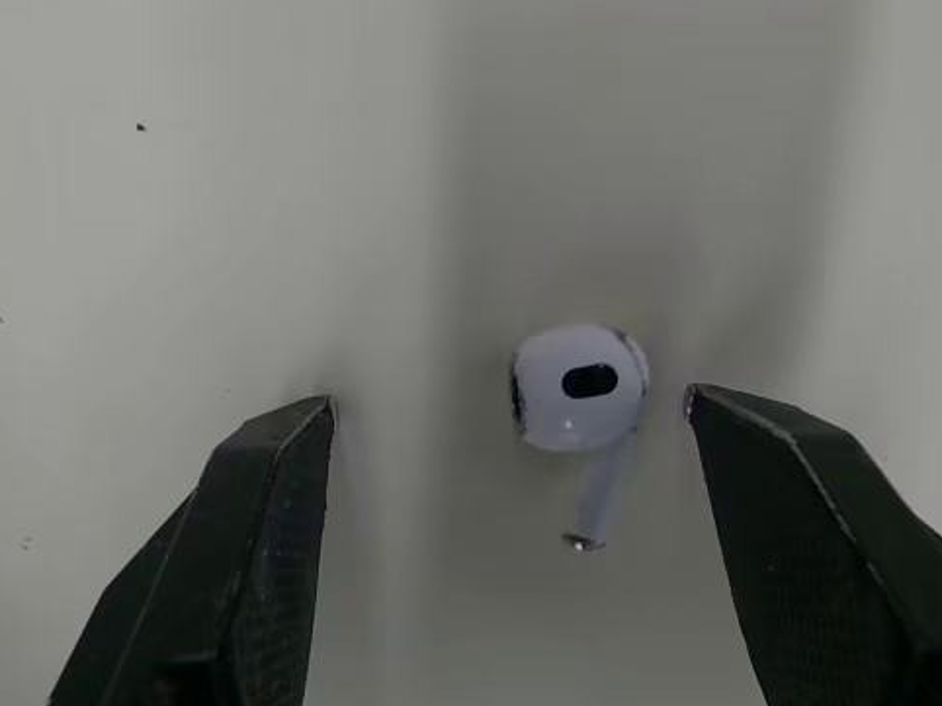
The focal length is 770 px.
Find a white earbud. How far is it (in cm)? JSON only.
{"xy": [577, 376], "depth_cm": 9.8}
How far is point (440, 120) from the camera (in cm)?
9.1
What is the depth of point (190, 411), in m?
0.10
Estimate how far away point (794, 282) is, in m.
0.10
